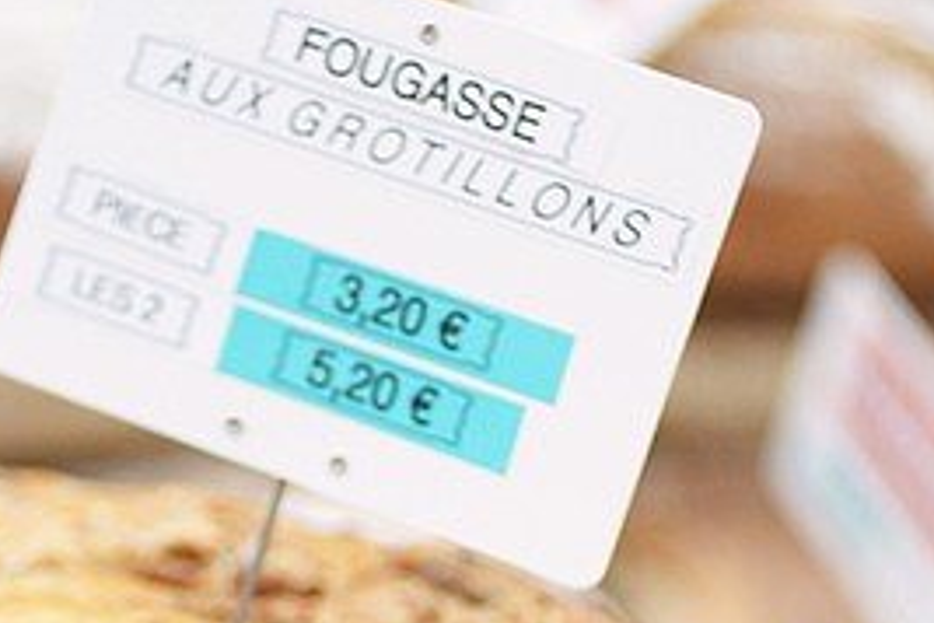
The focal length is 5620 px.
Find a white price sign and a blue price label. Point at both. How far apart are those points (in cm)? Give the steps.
White price sign: at (362, 239), depth ~ 82.8 cm
Blue price label: at (407, 313), depth ~ 82.8 cm
Gap in the image plane ~ 1.3 cm
Depth gap = 82.8 - 82.8 = 0.0 cm
Distance = sqrt(gap in the image plane**2 + depth gap**2) = sqrt(1.3**2 + 0.0**2) = 1.3 cm
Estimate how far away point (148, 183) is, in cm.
83.8
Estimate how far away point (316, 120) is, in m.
0.827
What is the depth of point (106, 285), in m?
0.843
